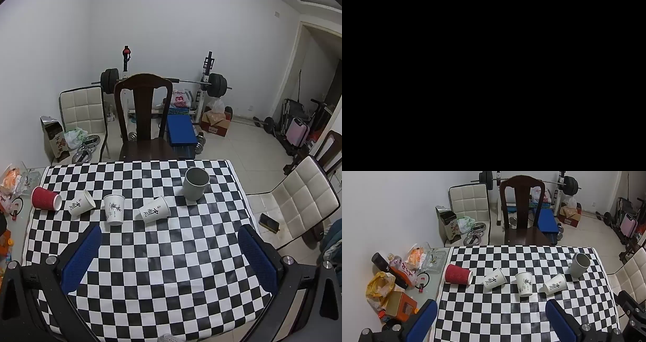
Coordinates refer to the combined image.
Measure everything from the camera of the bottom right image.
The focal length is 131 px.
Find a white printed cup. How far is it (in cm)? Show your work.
Position in the image: (495, 281)
Opposite edges: (483, 284), (503, 274)
Size in the image = sqrt((503 - 483)^2 + (284 - 274)^2) = 22 px
Physical size: about 8.9 cm
Depth = focal length * physical size / size in the image = 131 * 8.9 / 22 = 53.0 cm
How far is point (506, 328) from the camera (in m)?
0.442
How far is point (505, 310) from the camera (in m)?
0.488
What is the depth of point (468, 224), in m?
1.255
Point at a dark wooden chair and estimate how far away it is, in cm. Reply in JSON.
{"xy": [522, 211], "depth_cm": 115.1}
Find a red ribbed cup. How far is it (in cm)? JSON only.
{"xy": [457, 277], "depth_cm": 53.1}
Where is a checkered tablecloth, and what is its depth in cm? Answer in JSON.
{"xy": [490, 330], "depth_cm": 44.2}
